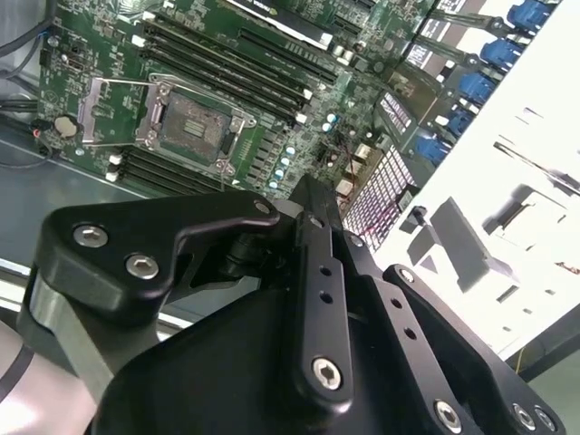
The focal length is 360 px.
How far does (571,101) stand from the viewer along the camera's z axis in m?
0.331

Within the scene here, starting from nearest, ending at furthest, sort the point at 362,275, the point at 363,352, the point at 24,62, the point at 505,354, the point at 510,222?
the point at 363,352
the point at 362,275
the point at 24,62
the point at 510,222
the point at 505,354

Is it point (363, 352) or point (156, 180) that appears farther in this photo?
point (156, 180)

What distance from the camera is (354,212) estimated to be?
0.329 meters

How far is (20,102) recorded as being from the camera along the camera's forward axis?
347mm

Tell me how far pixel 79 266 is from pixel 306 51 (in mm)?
286

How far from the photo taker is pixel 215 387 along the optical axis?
0.199 feet

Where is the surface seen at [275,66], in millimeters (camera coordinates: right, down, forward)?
(-11, -129, 312)

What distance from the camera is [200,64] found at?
31.2 cm

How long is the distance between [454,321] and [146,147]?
0.328 meters

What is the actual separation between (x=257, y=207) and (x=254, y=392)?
6.2cm

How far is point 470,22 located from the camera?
8.56 inches

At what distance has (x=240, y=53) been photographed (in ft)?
1.008

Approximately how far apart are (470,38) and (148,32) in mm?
267

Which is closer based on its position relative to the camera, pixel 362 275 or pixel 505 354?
pixel 362 275

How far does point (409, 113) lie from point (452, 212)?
146mm

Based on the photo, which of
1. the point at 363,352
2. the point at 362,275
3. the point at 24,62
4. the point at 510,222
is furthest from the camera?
the point at 510,222

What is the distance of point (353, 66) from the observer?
0.825 ft

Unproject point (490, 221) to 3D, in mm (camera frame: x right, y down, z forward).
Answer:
(228, 8, 402)

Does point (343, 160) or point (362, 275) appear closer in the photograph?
point (362, 275)

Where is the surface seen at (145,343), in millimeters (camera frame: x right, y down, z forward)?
(-28, 25, 70)

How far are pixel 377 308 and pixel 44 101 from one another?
0.375 m

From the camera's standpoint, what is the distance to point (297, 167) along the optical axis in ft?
1.189
